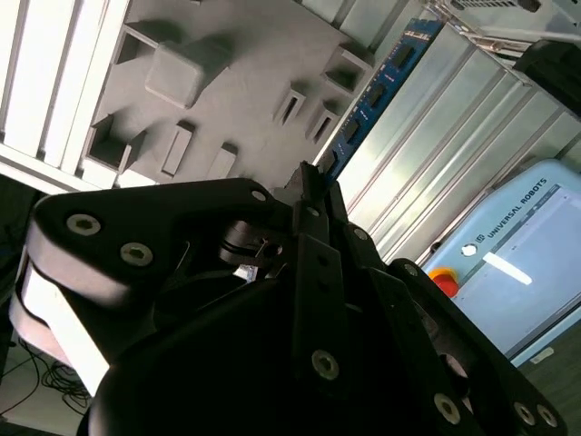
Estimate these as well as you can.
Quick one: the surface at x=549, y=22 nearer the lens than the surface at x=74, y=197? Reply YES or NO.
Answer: NO
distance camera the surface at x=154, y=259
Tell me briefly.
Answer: Looks like 7.5 cm.
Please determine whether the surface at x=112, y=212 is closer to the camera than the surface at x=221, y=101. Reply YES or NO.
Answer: YES
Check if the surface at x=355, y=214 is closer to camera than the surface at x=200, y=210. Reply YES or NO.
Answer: NO
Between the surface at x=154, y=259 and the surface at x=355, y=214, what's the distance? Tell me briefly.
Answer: Just about 35.4 cm.
